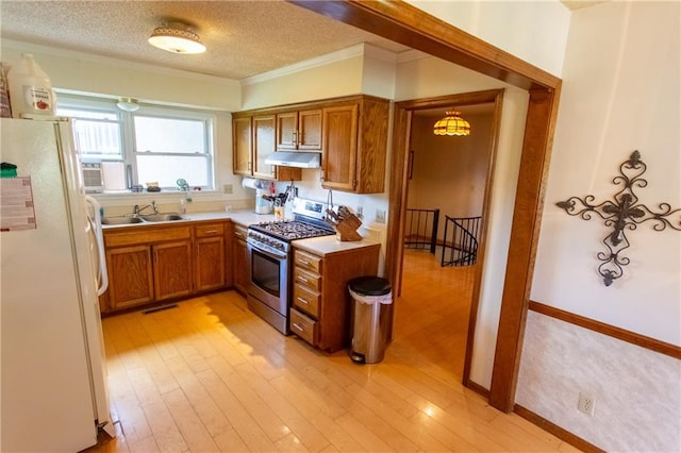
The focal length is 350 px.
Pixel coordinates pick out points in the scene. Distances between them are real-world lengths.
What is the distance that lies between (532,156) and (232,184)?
372 centimetres

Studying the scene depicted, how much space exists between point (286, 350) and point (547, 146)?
2.51 metres

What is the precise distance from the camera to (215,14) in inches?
85.7

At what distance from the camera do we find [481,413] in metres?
2.38

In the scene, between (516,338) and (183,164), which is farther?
(183,164)

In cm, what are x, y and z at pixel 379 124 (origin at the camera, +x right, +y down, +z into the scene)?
(33, -87, 298)

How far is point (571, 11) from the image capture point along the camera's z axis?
1.94m

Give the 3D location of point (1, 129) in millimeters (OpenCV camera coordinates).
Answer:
(-1497, -430, 1545)

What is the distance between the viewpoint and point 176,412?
230 centimetres

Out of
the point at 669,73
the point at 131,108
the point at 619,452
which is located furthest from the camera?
the point at 131,108

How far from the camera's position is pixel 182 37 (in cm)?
231

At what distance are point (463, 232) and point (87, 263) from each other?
6.05 metres

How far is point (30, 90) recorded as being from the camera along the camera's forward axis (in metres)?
1.71

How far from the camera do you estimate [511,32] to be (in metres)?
1.55

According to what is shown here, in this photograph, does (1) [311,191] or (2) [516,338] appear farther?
(1) [311,191]

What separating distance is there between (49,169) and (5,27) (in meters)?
1.78

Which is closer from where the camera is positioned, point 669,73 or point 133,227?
point 669,73

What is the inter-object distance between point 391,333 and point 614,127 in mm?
2369

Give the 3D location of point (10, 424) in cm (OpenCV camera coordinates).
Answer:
(-159, 96, 169)

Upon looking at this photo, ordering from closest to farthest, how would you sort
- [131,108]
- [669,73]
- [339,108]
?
[669,73]
[339,108]
[131,108]

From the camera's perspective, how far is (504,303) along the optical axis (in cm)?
232

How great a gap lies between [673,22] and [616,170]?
71 centimetres

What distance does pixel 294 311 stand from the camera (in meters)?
3.20
